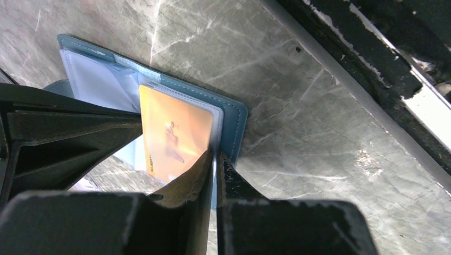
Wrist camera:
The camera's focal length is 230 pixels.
[INFO] end effector tip to the orange-gold card at (177, 123) distance: 32 mm
